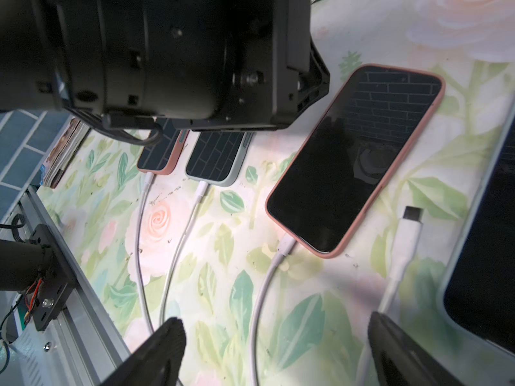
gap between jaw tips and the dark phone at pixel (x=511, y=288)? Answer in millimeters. 121 mm.
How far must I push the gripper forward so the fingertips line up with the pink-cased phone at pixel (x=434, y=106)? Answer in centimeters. 10.5 cm.
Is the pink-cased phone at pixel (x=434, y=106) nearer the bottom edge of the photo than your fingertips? No.
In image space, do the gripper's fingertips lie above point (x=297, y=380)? Yes.
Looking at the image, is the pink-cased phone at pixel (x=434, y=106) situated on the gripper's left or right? Right.
